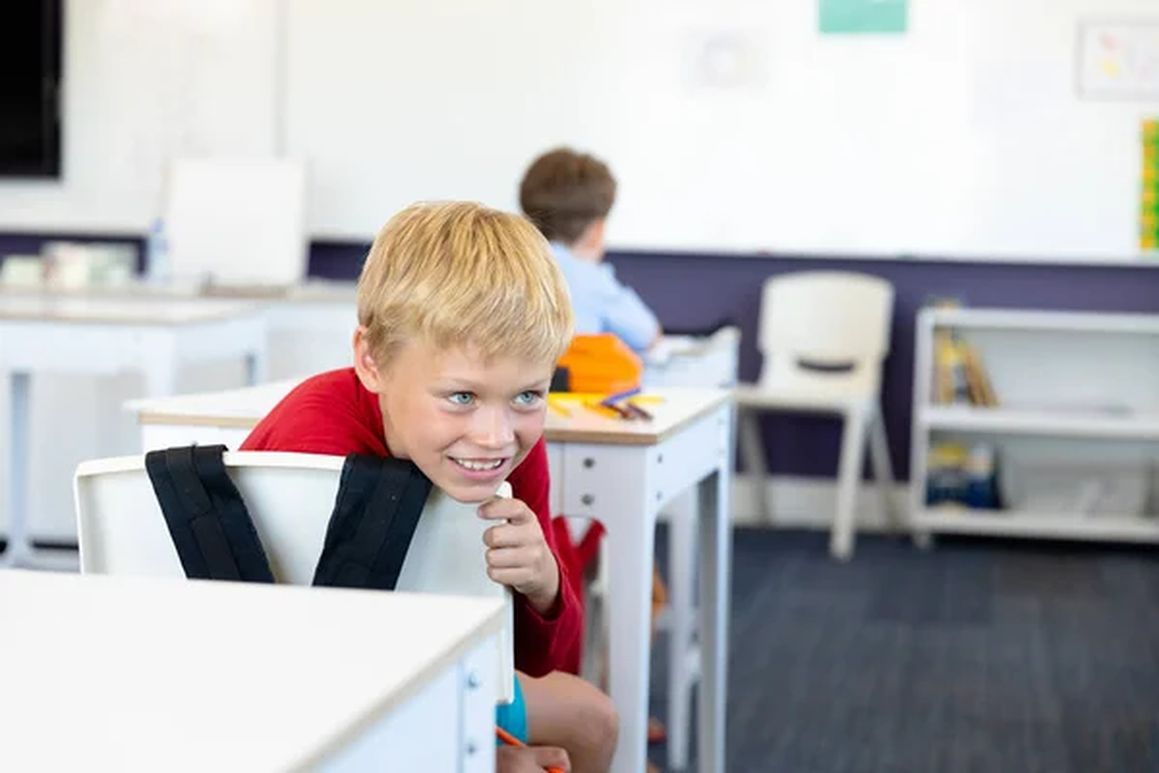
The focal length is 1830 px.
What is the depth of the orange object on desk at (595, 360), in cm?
285.4
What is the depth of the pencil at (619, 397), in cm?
269.7
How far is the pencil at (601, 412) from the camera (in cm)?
261.0
